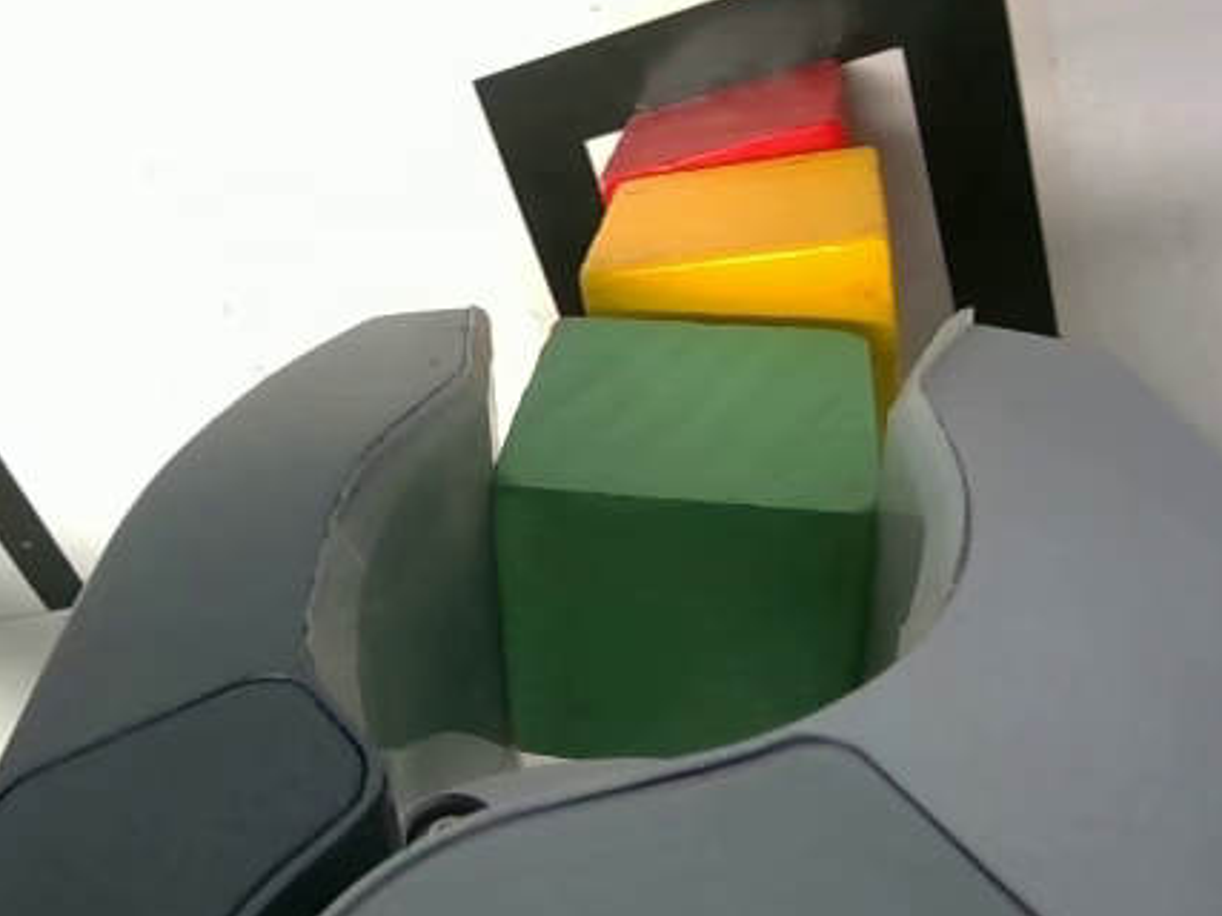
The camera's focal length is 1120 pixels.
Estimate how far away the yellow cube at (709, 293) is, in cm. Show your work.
Actual size ≈ 4.0 cm
Opposite edges: (589, 306), (891, 276)
Size in the image = sqrt((891 - 589)^2 + (306 - 276)^2) = 303 px
Distance from the camera = focal length * actual size / size in the image = 1120 * 4.0 / 303 = 14.8 cm
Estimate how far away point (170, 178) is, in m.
0.252
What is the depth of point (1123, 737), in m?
0.060
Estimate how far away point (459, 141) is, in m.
0.231
